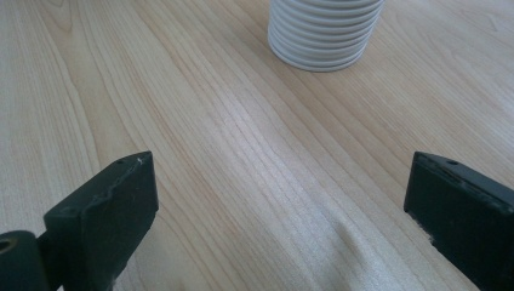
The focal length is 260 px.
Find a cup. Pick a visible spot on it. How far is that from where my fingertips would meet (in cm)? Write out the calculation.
Where the fingertips would meet: pixel (277, 160), depth ~ 11.2 cm
Cup: pixel (320, 29), depth ~ 15.5 cm
Ahead = object depth - fingertip depth = 15.5 - 11.2 = 4.3 cm
Right of the fingertips ~ 2.9 cm
Down from the fingertips ~ -7.5 cm
Total distance = sqrt(ahead**2 + right**2 + down**2) = sqrt(4.3**2 + 2.9**2 + (-7.5)**2) = 9.1 cm
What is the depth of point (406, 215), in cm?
13.2
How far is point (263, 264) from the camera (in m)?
0.121
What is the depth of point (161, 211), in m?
0.134
